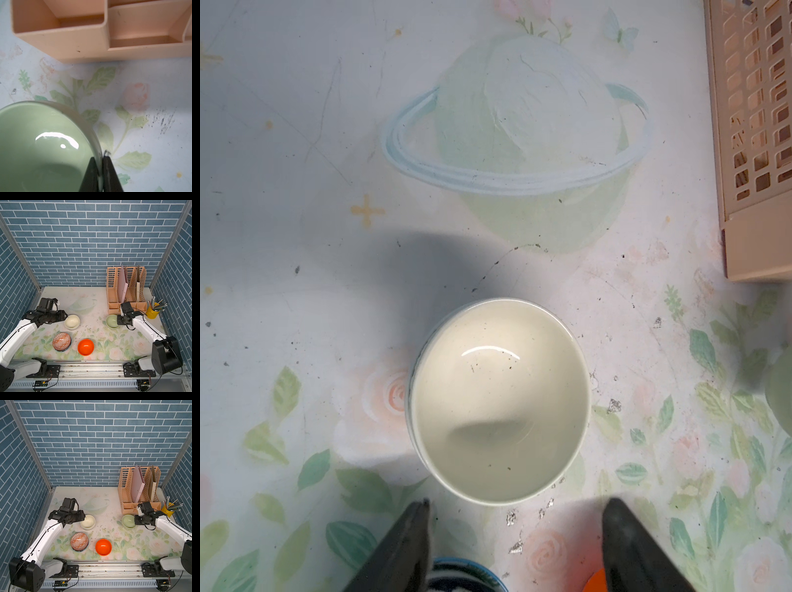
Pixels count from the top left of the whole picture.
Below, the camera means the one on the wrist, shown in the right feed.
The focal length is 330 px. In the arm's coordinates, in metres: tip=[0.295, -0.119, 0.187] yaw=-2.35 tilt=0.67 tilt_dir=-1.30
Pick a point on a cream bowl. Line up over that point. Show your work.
Cream bowl: at (499, 400)
Spot straight below the gripper: (438, 412)
Offset right in the picture ≈ 0.049 m
Offset up in the picture ≈ 0.005 m
Picture right, in the arm's axes = (cos(yaw), sin(yaw)) = (cos(-2.35), sin(-2.35)) = (-0.703, -0.711)
Picture up, in the arm's axes = (-sin(yaw), cos(yaw)) = (0.711, -0.703)
Move = offset right × picture right + offset up × picture up = 0.049 × (-0.703, -0.711) + 0.005 × (0.711, -0.703) = (-0.031, -0.038) m
New position = tip + move = (0.295, -0.119) + (-0.031, -0.038) = (0.264, -0.157) m
Distance to move = √((-0.031)² + (-0.038)²) = 0.049 m
Lined up to begin with (within 0.02 m)? 0.049 ≥ 0.02, so no
